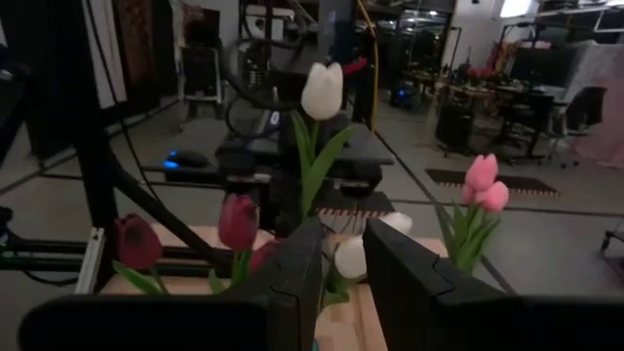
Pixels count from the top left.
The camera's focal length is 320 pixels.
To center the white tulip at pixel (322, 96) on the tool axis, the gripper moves 0 cm to the left and 2 cm up.
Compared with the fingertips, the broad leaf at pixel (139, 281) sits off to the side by 17 cm to the left.
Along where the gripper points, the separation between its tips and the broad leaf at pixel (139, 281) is 14 cm.
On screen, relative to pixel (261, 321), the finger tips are higher.
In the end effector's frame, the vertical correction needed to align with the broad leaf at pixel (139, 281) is 13 cm down.
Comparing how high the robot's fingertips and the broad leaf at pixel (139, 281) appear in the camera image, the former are higher.
